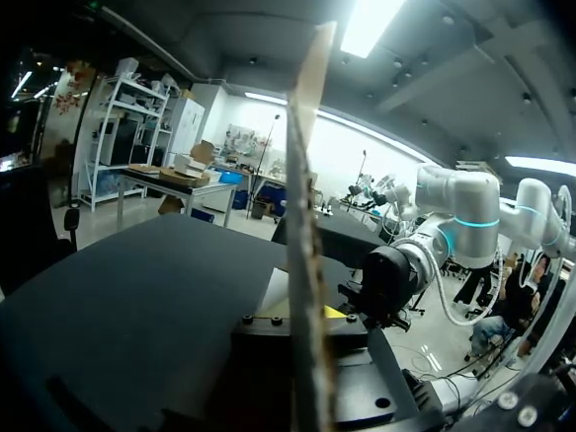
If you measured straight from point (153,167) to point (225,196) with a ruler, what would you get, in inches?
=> 88.1 in
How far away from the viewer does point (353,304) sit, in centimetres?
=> 29.2 cm
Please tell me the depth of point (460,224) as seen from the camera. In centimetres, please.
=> 30.2 cm
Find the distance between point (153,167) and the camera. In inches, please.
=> 58.1 in
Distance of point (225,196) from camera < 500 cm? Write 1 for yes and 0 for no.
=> 1
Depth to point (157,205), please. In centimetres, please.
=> 281.9 cm
